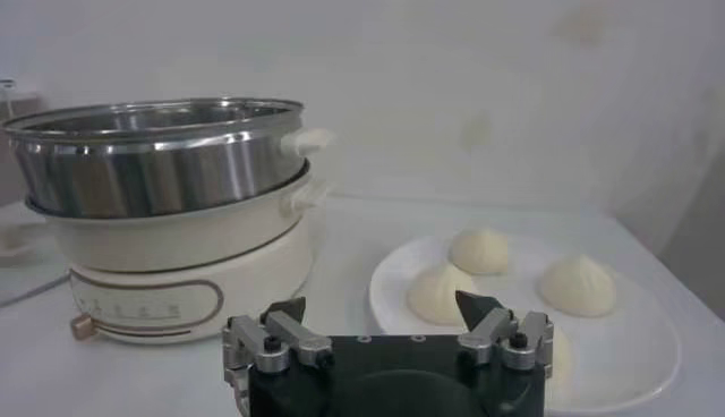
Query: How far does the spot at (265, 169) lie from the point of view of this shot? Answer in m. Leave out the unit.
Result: 0.369
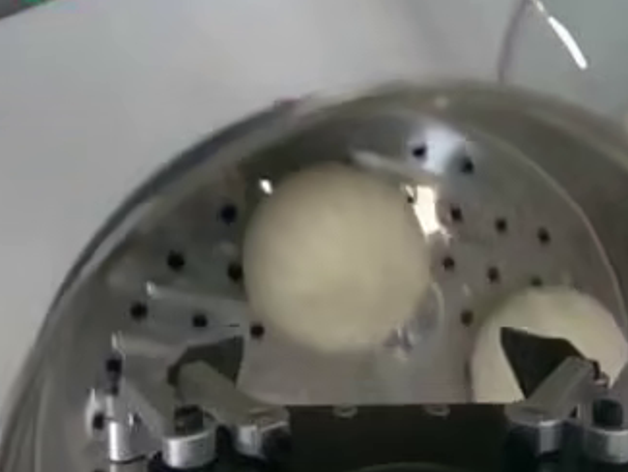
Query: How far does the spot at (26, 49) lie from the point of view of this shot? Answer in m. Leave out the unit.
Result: 0.374
